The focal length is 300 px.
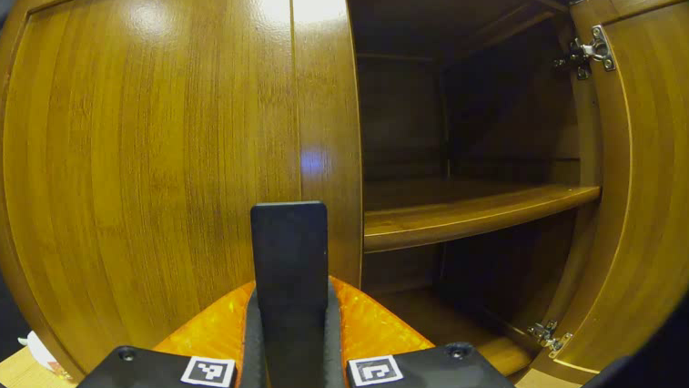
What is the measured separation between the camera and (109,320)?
14.1cm

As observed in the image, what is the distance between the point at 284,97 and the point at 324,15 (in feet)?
0.21

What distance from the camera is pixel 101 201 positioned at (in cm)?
12.8

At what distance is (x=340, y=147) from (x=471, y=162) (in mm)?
407

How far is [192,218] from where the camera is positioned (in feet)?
0.47

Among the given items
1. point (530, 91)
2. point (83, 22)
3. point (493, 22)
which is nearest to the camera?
point (83, 22)

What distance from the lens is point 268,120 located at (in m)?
0.14

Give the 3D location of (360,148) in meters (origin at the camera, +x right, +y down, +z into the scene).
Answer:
(0.009, -0.029, 0.160)

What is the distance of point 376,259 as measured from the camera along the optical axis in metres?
0.58

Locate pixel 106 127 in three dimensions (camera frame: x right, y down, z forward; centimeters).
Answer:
(-13.5, -3.8, 12.1)

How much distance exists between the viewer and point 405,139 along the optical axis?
54.3 cm

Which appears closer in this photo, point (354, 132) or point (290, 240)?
point (290, 240)

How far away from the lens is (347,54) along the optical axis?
148 millimetres

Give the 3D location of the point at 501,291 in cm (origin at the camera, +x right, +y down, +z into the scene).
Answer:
(26.0, 18.8, 40.2)

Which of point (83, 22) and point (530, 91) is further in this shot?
point (530, 91)

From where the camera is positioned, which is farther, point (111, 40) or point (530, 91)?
point (530, 91)

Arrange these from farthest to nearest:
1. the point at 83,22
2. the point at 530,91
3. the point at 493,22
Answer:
the point at 530,91
the point at 493,22
the point at 83,22

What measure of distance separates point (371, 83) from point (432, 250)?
0.41 metres

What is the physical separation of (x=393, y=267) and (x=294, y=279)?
0.51 metres

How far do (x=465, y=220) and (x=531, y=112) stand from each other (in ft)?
0.83

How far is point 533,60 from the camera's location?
28.5 centimetres

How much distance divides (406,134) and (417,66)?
0.15 m

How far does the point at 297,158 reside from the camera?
0.15 meters
